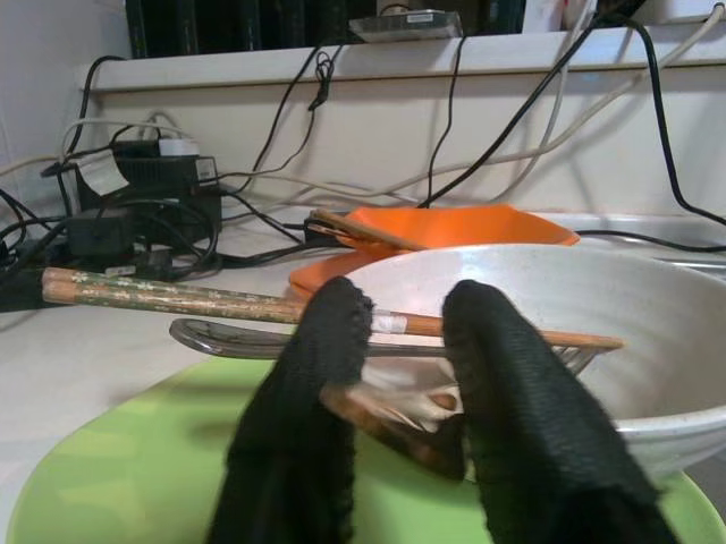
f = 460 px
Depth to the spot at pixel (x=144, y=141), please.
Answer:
About 608 millimeters.
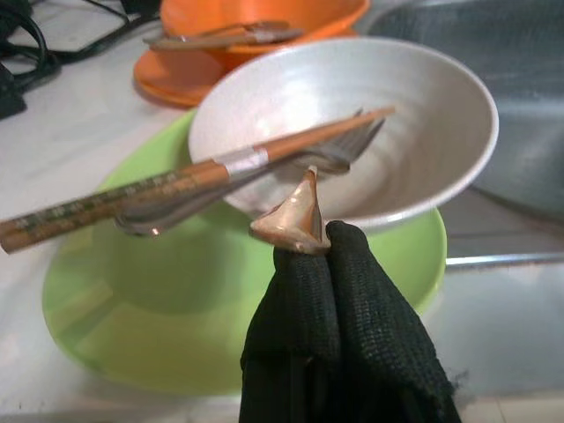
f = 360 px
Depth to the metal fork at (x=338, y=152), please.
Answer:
About 206 millimeters.
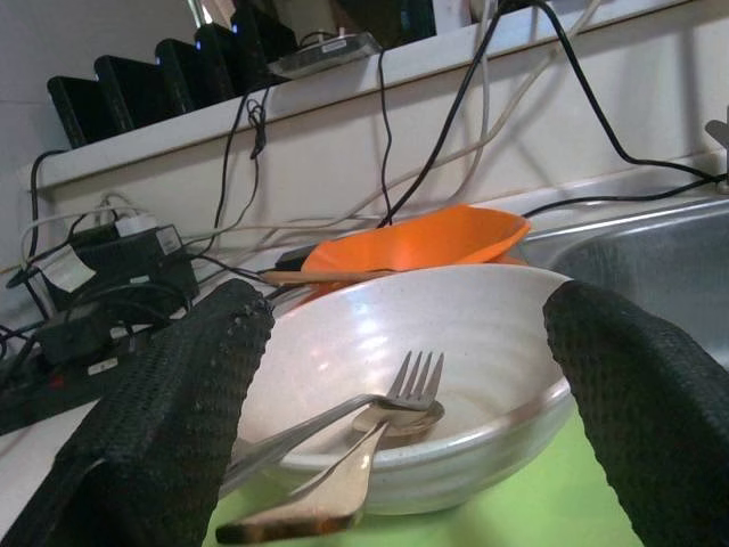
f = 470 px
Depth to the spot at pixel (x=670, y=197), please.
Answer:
About 529 millimeters.
